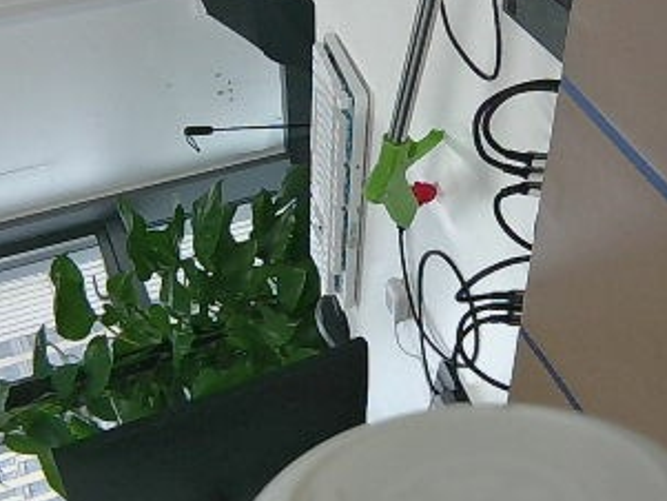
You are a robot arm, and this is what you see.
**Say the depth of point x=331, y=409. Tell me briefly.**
Seen from the camera, point x=331, y=409 lies at a depth of 1.079 m.

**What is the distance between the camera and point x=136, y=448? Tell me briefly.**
From where the picture was taken, point x=136, y=448 is about 0.990 m away.

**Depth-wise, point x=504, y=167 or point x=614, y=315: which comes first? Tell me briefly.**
Of point x=504, y=167 and point x=614, y=315, the camera is closer to point x=614, y=315.

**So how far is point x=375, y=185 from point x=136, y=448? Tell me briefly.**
A string stretched from point x=375, y=185 to point x=136, y=448 would measure 0.339 m.

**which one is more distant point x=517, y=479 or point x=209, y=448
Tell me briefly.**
Of the pair point x=517, y=479 and point x=209, y=448, the one farther out is point x=209, y=448.

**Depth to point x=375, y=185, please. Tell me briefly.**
In camera coordinates, point x=375, y=185 has a depth of 1.011 m.

